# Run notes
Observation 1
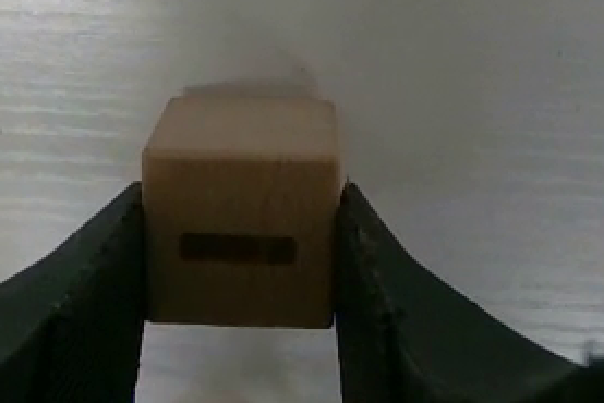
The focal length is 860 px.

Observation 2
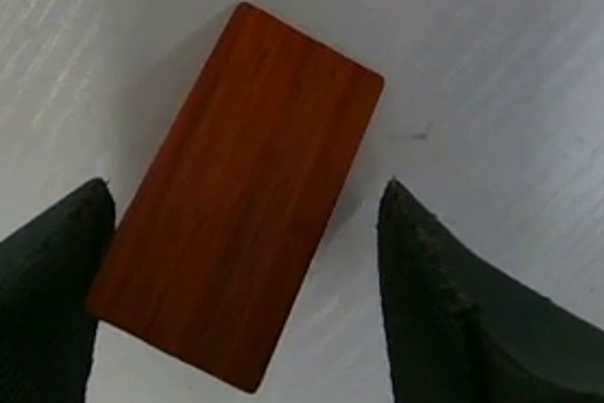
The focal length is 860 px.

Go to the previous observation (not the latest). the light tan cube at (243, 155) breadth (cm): 2.9
